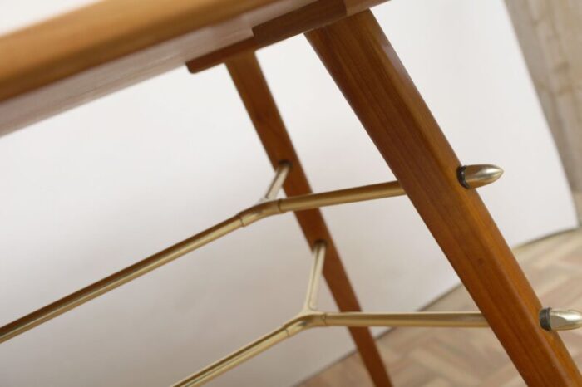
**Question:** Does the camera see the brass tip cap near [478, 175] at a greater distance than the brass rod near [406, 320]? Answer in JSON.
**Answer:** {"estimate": false}

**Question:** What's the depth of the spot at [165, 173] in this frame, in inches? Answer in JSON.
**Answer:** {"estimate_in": 49.0}

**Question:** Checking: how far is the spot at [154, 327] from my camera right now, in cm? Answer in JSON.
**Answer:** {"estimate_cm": 125.7}

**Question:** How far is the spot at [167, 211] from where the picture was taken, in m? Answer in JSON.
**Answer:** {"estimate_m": 1.252}

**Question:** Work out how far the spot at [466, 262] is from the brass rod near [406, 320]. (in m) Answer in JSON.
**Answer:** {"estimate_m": 0.213}

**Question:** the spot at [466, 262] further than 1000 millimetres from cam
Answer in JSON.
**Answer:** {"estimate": false}

